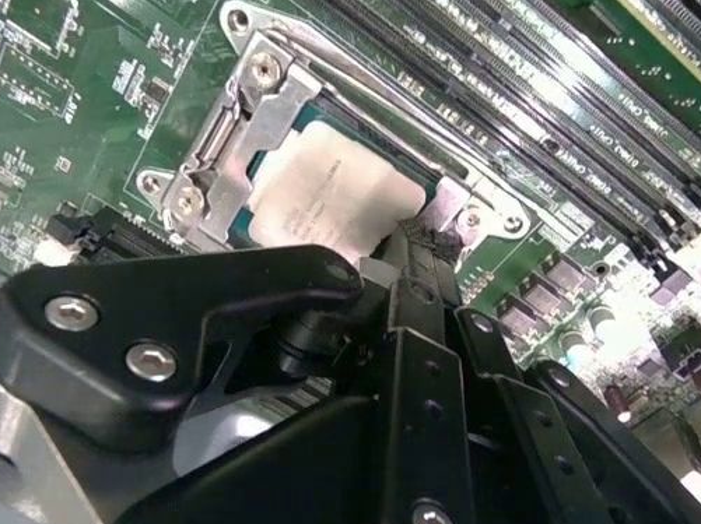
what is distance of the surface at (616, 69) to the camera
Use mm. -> Approximately 137 mm
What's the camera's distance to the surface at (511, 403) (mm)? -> Approximately 92 mm
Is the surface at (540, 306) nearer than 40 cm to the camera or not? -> Yes
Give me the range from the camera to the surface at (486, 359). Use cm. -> Approximately 11.0 cm
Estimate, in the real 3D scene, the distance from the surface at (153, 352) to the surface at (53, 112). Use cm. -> Approximately 12.4 cm
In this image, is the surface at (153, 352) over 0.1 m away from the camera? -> No
